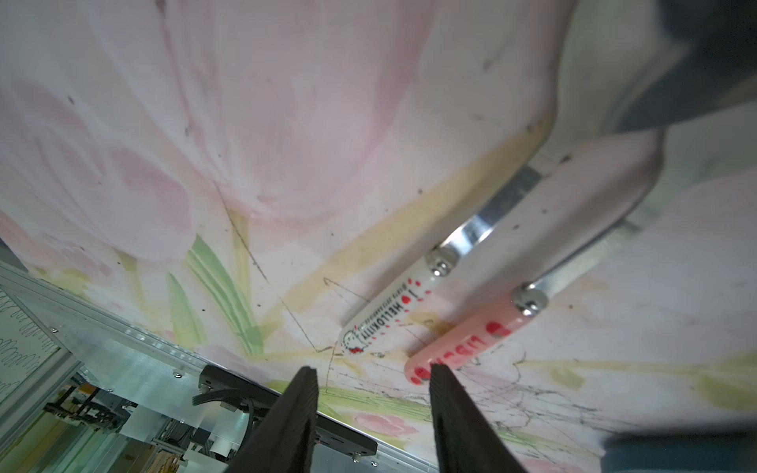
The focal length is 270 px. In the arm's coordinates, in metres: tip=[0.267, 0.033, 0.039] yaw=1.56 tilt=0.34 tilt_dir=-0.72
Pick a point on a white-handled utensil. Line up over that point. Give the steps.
White-handled utensil: pixel (385, 324)
Going straight down, the gripper lands at: (385, 331)
Offset right in the image ~ 0.000 m
Offset up in the image ~ 0.005 m
Image right, in the arm's axes = (cos(yaw), sin(yaw)) = (cos(1.56), sin(1.56)) = (0.011, 1.000)
Image up, in the arm's axes = (-sin(yaw), cos(yaw)) = (-1.000, 0.011)
Move = offset right * image right + offset up * image up = 0.000 * (0.011, 1.000) + 0.005 * (-1.000, 0.011) = (-0.005, 0.000) m
New position = tip + move = (0.267, 0.033) + (-0.005, 0.000) = (0.262, 0.033) m
Distance to move = sqrt((-0.005)**2 + 0.000**2) = 0.005 m
Already lined up (within 0.02 m)? 0.005 < 0.02, so yes
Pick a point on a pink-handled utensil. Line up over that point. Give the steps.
Pink-handled utensil: pixel (470, 344)
Going straight down, the gripper lands at: (385, 331)
Offset right in the image ~ 0.032 m
Offset up in the image ~ 0.007 m, ignoring height (the point only appears below the landing spot because of the viewpoint)
Image right, in the arm's axes = (cos(yaw), sin(yaw)) = (cos(1.56), sin(1.56)) = (0.011, 1.000)
Image up, in the arm's axes = (-sin(yaw), cos(yaw)) = (-1.000, 0.011)
Move = offset right * image right + offset up * image up = 0.032 * (0.011, 1.000) + 0.007 * (-1.000, 0.011) = (-0.007, 0.032) m
New position = tip + move = (0.267, 0.033) + (-0.007, 0.032) = (0.260, 0.065) m
Distance to move = sqrt((-0.007)**2 + 0.032**2) = 0.033 m
Already lined up (within 0.02 m)? 0.033 >= 0.02, so no
